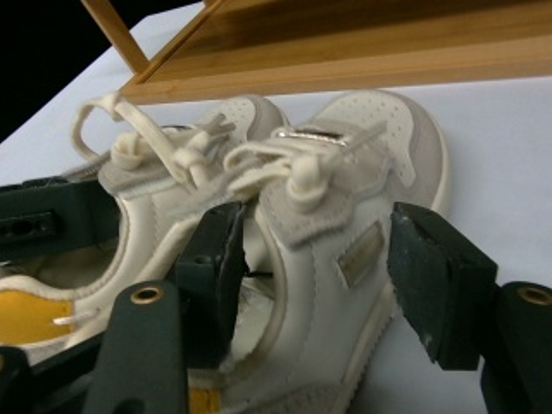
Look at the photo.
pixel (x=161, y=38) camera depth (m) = 0.45
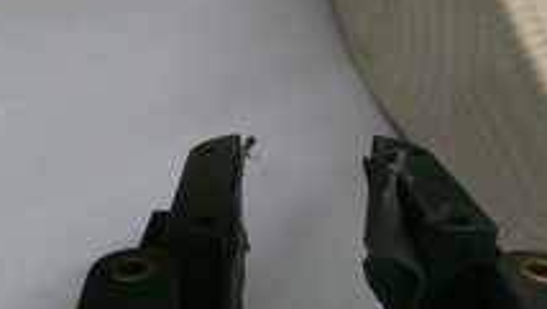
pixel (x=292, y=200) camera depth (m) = 0.16
